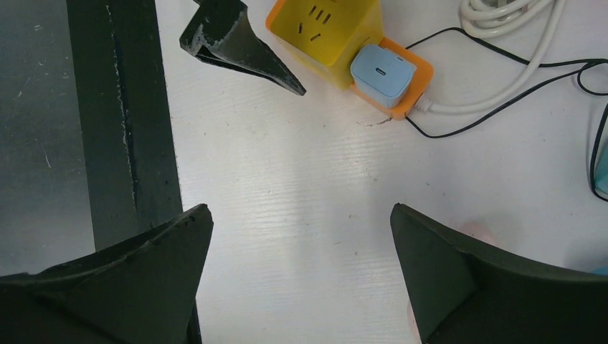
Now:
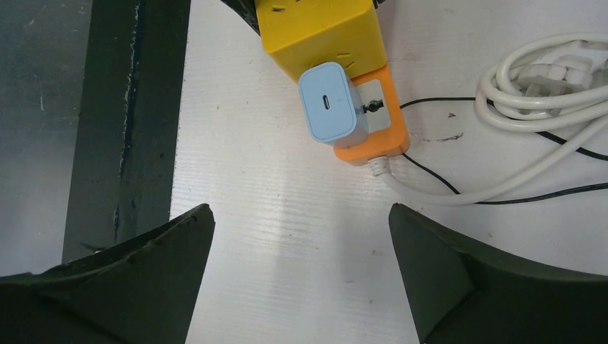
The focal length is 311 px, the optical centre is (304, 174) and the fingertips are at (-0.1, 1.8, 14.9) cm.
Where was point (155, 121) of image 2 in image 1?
[155, 155]
